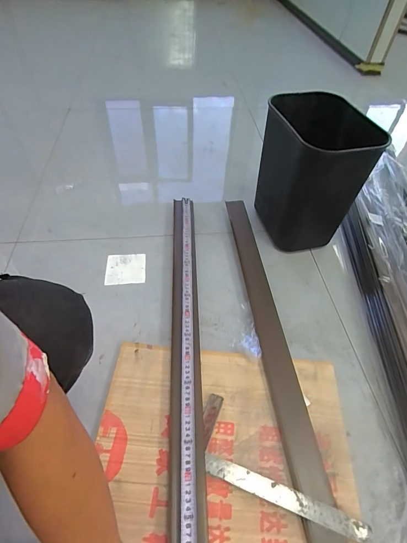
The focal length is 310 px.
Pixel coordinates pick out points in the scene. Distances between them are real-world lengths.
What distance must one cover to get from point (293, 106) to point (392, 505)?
0.845m

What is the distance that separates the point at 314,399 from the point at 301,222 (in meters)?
0.396

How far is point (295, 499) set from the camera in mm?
486

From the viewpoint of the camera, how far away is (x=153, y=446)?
0.530m

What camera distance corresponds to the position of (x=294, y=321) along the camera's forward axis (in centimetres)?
71.6

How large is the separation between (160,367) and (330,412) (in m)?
0.334

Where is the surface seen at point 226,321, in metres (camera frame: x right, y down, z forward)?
(0.052, 0.114, 0.704)

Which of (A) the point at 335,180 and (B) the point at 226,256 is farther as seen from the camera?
(B) the point at 226,256

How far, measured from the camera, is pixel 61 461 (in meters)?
0.237

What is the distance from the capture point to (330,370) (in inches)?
24.76

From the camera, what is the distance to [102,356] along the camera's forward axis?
64.3 cm

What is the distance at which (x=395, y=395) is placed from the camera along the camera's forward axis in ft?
1.962

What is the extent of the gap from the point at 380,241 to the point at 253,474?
653 mm

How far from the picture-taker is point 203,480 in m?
0.496

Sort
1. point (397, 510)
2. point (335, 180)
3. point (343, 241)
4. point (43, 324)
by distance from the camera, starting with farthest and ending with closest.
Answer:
1. point (343, 241)
2. point (335, 180)
3. point (397, 510)
4. point (43, 324)

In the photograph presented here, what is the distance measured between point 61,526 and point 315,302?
642 millimetres

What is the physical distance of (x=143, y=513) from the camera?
47.5 cm

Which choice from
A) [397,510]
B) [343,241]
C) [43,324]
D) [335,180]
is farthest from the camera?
[343,241]

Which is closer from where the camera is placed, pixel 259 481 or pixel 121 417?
pixel 259 481

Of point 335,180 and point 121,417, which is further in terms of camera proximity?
point 335,180

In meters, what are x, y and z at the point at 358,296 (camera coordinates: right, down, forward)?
(0.372, 0.059, 0.737)

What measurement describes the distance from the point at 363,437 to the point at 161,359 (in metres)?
0.405

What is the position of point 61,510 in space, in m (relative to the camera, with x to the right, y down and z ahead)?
(-0.115, 0.194, 0.250)
